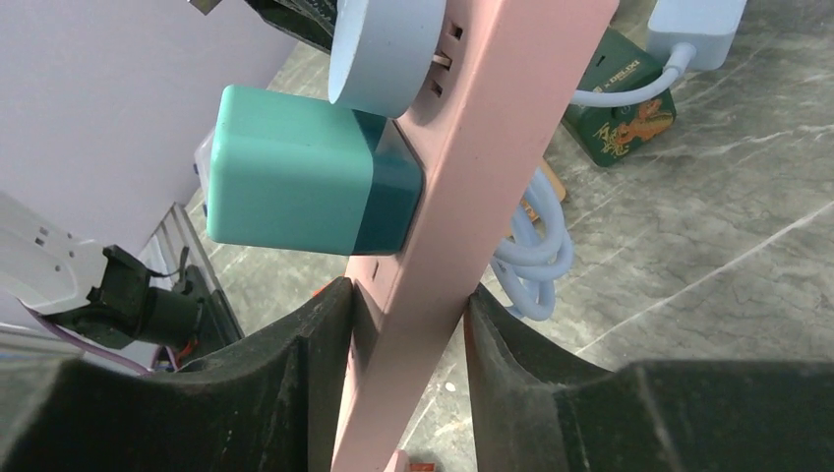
From the camera's view, which of the two is not the rightmost: the teal adapter seen at (290, 172) or the pink strip seen at (482, 187)?
[A] the teal adapter
[B] the pink strip
A
Sweeping your eyes across this photo in one direction, from which side, left or right, should you start so that the teal adapter seen at (290, 172) is seen before the pink strip seen at (482, 187)?
[A] left
[B] right
A
